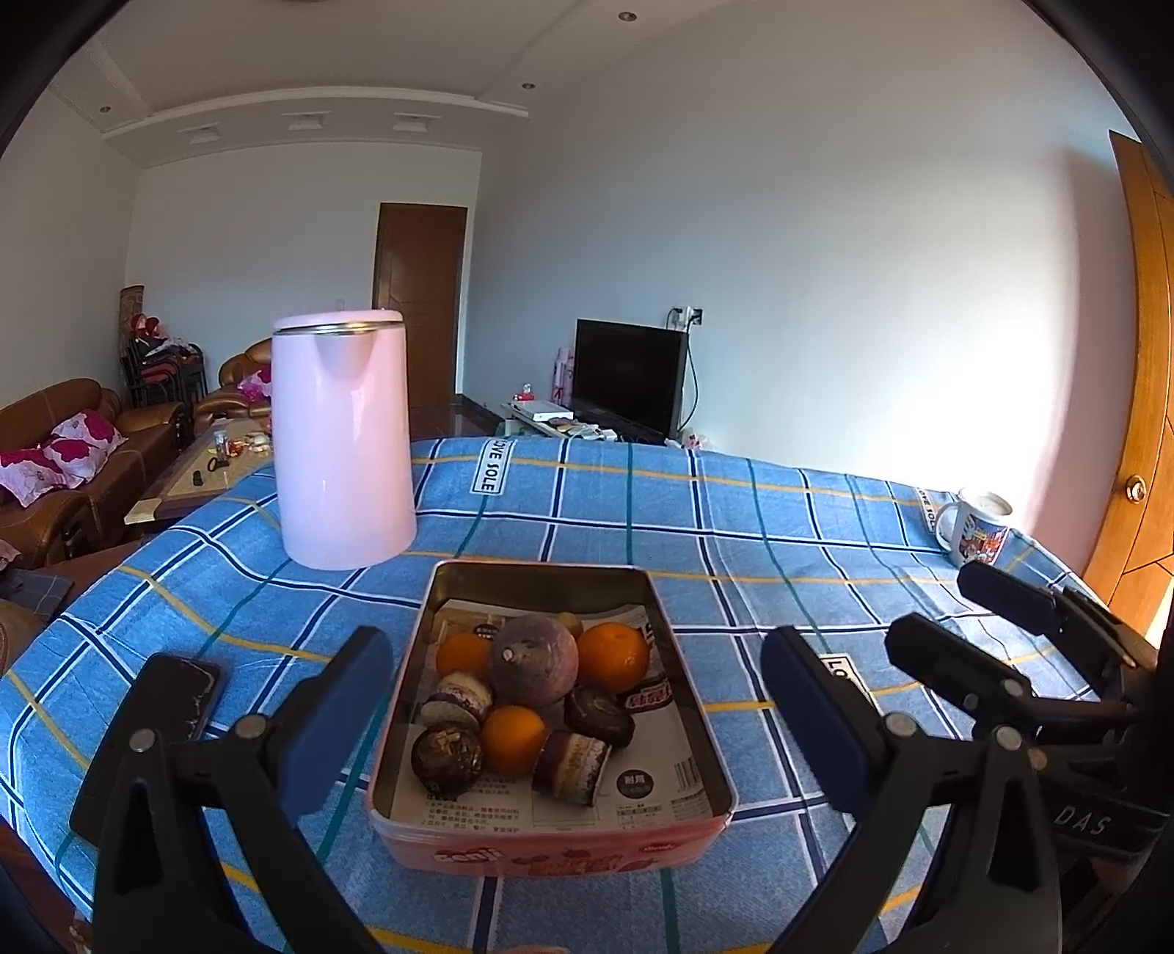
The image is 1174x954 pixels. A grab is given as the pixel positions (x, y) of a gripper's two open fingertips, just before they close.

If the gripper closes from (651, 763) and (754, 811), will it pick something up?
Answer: Yes

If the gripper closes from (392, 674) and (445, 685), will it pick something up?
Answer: Yes

